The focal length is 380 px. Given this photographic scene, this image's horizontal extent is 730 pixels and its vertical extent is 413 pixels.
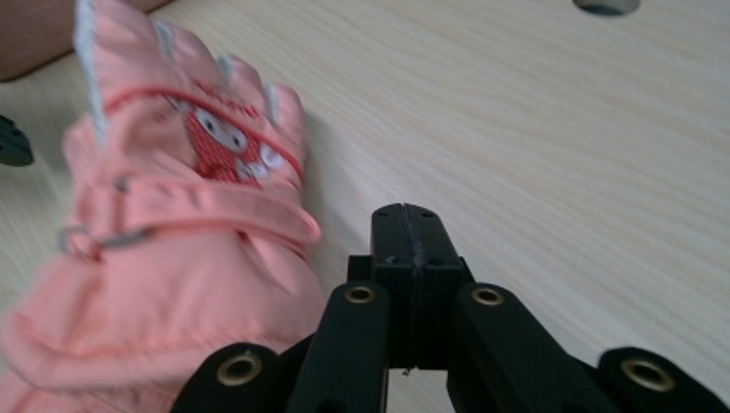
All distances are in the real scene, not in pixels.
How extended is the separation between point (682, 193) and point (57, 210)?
36.9 centimetres

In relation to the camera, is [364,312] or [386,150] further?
[386,150]

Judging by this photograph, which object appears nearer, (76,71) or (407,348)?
(407,348)

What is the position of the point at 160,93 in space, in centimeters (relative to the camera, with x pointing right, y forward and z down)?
(-9.6, 17.6, -5.3)

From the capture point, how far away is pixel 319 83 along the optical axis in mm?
277

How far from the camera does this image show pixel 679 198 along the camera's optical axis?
19.5cm

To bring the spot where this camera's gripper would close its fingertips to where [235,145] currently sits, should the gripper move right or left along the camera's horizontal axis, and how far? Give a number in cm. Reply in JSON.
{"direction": "left", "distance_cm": 7.5}

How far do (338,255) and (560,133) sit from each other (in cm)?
15.3

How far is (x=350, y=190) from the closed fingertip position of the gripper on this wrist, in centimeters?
11.2

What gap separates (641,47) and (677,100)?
5.4 cm

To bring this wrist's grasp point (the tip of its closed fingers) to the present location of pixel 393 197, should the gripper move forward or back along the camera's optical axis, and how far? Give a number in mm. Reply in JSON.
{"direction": "forward", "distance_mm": 104}

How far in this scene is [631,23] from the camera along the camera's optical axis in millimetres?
274

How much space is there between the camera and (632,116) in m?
0.228

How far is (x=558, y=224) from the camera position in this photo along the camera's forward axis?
19.5 cm

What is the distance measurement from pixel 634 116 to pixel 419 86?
135 millimetres

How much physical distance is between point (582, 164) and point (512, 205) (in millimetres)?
51

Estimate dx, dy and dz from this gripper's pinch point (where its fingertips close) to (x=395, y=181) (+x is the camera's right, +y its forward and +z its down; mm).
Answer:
(9, 109, -21)

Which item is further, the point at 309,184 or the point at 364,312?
the point at 309,184

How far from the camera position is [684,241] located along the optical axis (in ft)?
0.598

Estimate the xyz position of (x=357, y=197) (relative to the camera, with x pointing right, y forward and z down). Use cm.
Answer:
(-0.4, 21.9, -0.5)

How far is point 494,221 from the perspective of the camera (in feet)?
0.659

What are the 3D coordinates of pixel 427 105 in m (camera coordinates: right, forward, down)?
(0.043, 0.252, -0.068)

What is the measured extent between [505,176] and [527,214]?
0.088 feet

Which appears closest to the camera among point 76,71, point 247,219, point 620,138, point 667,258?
point 247,219

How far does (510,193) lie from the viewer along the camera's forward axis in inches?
8.22

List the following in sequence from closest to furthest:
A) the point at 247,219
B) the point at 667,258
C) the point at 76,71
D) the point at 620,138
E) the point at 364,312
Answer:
the point at 364,312, the point at 247,219, the point at 667,258, the point at 620,138, the point at 76,71

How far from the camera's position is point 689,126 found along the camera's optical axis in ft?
0.717
